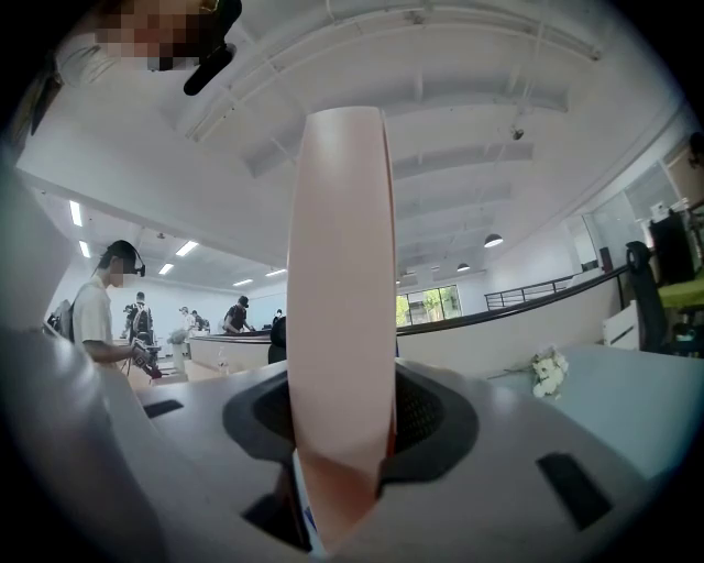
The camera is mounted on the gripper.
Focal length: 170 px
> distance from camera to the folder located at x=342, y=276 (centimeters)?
6.8
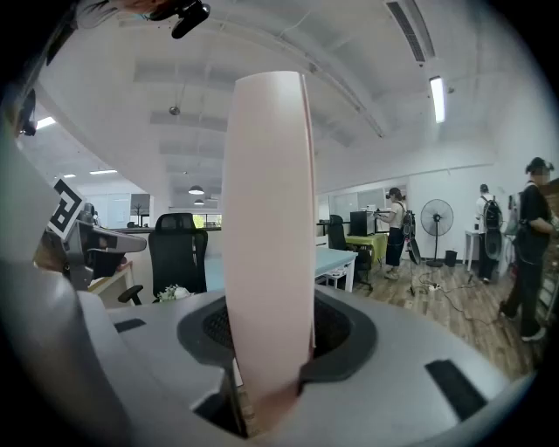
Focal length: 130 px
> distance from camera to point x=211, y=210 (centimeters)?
578.6
